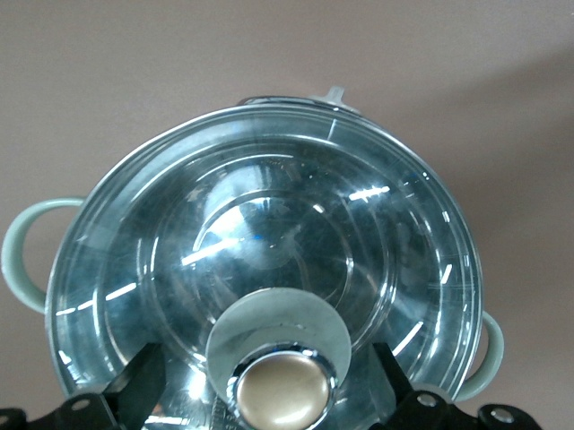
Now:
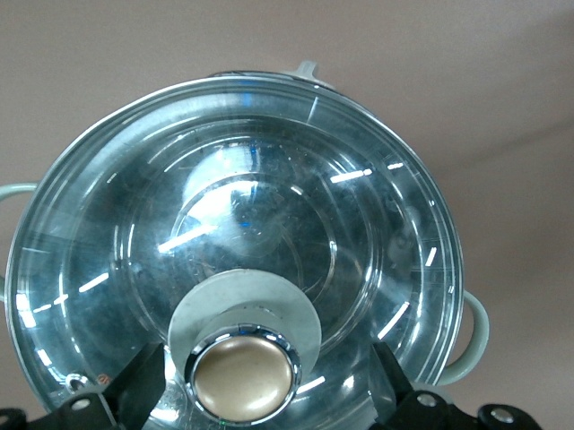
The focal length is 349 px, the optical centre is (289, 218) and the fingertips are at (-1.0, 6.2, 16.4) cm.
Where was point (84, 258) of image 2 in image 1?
[115, 268]
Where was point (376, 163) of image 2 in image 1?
[394, 180]
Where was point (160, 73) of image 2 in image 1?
[185, 90]
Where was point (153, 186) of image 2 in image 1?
[177, 202]
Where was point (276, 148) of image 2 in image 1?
[298, 166]
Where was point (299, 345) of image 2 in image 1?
[333, 361]
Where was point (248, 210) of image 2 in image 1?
[267, 225]
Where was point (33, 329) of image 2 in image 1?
[68, 332]
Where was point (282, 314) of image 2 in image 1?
[316, 331]
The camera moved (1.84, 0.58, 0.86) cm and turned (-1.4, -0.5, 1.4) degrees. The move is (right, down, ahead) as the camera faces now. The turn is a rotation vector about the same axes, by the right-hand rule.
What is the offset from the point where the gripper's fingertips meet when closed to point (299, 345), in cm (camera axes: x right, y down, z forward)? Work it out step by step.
Same point in image 1: (333, 361)
Lens distortion: small
Corrected for the turn = (333, 361) rotated by (1.4, 0.5, -1.4) degrees = (339, 350)
Disparity in x = 339 - 299 = 40 px
Pixels from centre = 339 - 289 = 50 px
Depth = (focal length · move right - pixels from centre · move ahead) / disparity = (349 · 1.84 - 50 · 0.86) / 40 = (642.16 - 43) / 40 = 599.16 / 40 = 15.0 cm
Right of the camera = (x - centre x) · depth / focal length = (299 - 289) · 15.0 / 349 = 0.4 cm
Down from the camera = (y - centre y) · depth / focal length = (345 - 218) · 15.0 / 349 = 5.5 cm
From the fingertips = (right, down, depth) - fingertips = (0.4, 5.5, 15.0) - (-1.0, 6.2, 16.4) = (1.4, -0.7, -1.4) cm
Would closing now pinch that exact spot? yes
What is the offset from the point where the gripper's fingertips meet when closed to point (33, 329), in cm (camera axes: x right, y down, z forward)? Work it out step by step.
Same point in image 1: (68, 332)
Lens distortion: small
Corrected for the turn = (68, 332) rotated by (1.4, 0.5, -1.4) degrees = (77, 327)
Disparity in x = 77 - 33 = 44 px
Pixels from centre = 77 - 289 = -212 px
Depth = (focal length · move right - pixels from centre · move ahead) / disparity = (349 · 1.84 - (-212) · 0.86) / 44 = (642.16 - (-182.32)) / 44 = 824.48 / 44 = 18.7 cm
Right of the camera ≈ -13.9 cm
Down from the camera ≈ 6.0 cm
From the fingertips = (right, down, depth) - fingertips = (-13.9, 6.0, 18.7) - (-1.0, 6.2, 16.4) = (-12.9, -0.2, 2.3) cm
Would closing now pinch that exact spot? no
